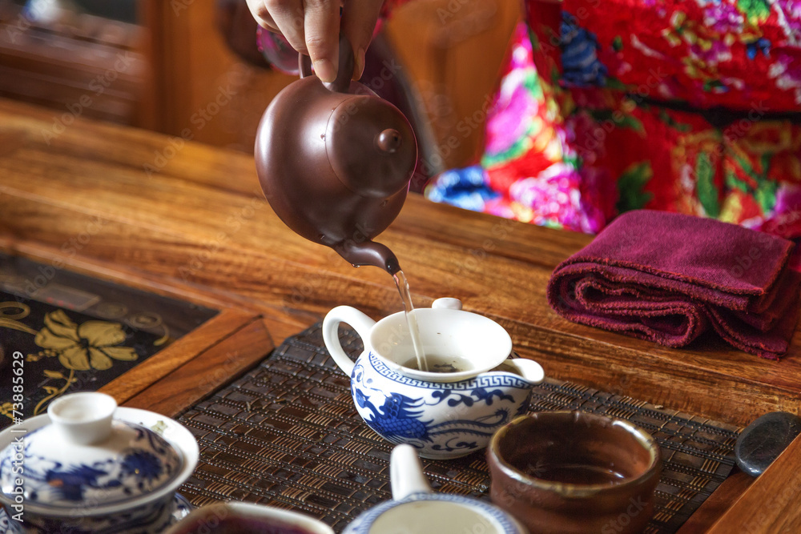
### the clay teapot, width
(Unit: inches)
3.6 inches

